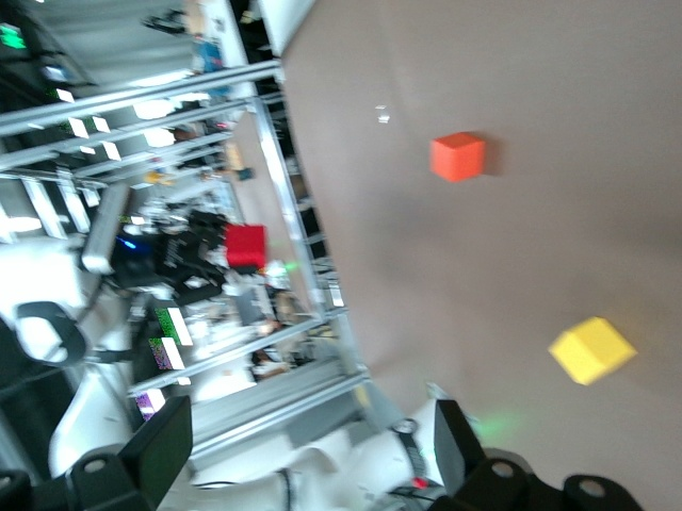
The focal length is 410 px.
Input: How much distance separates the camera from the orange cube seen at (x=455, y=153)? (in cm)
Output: Estimated at 54.0 cm.
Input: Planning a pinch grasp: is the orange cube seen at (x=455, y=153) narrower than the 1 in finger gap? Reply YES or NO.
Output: NO
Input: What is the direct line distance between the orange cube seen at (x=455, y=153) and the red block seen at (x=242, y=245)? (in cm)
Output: That's roughly 29.9 cm.
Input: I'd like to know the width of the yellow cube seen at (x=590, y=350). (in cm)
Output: Approximately 7.0 cm.
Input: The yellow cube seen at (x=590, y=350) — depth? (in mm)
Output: Looks like 447 mm.
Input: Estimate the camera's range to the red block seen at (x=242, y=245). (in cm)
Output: I'd say 45.0 cm.
